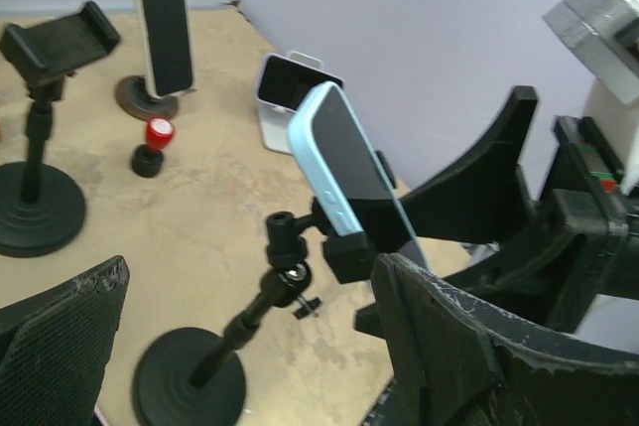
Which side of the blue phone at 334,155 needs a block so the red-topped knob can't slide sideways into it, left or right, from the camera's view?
Left.

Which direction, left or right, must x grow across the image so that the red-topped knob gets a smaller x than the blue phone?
Right.

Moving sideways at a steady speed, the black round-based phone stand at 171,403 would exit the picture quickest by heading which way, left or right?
Left.

